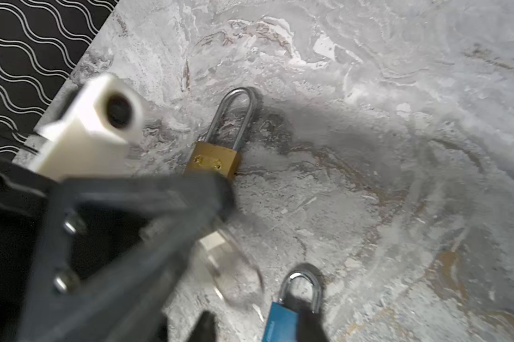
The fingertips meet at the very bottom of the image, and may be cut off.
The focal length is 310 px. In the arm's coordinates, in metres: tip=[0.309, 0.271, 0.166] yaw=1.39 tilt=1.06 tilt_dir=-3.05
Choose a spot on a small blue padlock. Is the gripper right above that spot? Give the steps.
Small blue padlock: pixel (278, 339)
Going straight down, the gripper lands at: (351, 334)
Gap right in the image: about -0.049 m
Gap up in the image: about -0.002 m
Image right, in the arm's axes = (cos(yaw), sin(yaw)) = (cos(1.39), sin(1.39)) = (0.180, 0.984)
Image up, in the arm's axes = (-sin(yaw), cos(yaw)) = (-0.984, 0.180)
Move = gap right * image right + gap up * image up = -0.049 * (0.180, 0.984) + (-0.002) * (-0.984, 0.180) = (-0.007, -0.049) m
New position = tip + move = (0.309, 0.271) + (-0.007, -0.049) = (0.302, 0.222) m
Distance to move = sqrt((-0.007)^2 + (-0.049)^2) = 0.049 m
Lined up (within 0.02 m)? 0.049 >= 0.02, so no
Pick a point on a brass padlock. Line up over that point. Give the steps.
Brass padlock: pixel (211, 157)
Going straight down, the gripper lands at: (351, 334)
Gap right in the image: about -0.112 m
Gap up in the image: about 0.149 m
Image right, in the arm's axes = (cos(yaw), sin(yaw)) = (cos(1.39), sin(1.39)) = (0.180, 0.984)
Image up, in the arm's axes = (-sin(yaw), cos(yaw)) = (-0.984, 0.180)
Move = gap right * image right + gap up * image up = -0.112 * (0.180, 0.984) + 0.149 * (-0.984, 0.180) = (-0.167, -0.083) m
New position = tip + move = (0.309, 0.271) + (-0.167, -0.083) = (0.142, 0.188) m
Distance to move = sqrt((-0.167)^2 + (-0.083)^2) = 0.186 m
Lined up already (within 0.02 m)? 0.186 >= 0.02, so no
